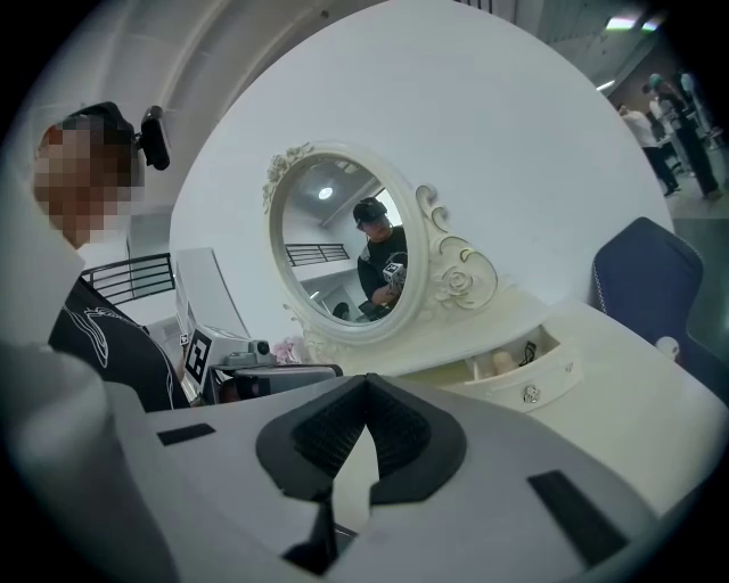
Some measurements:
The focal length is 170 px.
From the camera's point of view, is pixel (477, 181) more than 150 millimetres away?
Yep
Where along the depth axis is pixel (310, 158), counting from the camera? Measure in millimeters. A rough figure will do.
The camera is 456 millimetres from pixel (310, 158).
Is pixel (357, 312) in front of pixel (223, 401), as seen from the camera?
Nope
Less than 300 millimetres from the camera: is that where pixel (236, 221) is?
Nope
what is distance of pixel (513, 313) to the camera
Measure in millimeters. A rough figure will do.
The depth is 273 millimetres.
What's the as-the-crow-flies distance from pixel (357, 312) to pixel (236, 221)? Measure in millimeters. A rough figure will do.
Approximately 857 millimetres.
Give me the depth of pixel (252, 164). Measure in millimeters. A rough figure will do.
The camera is 638 millimetres from pixel (252, 164).
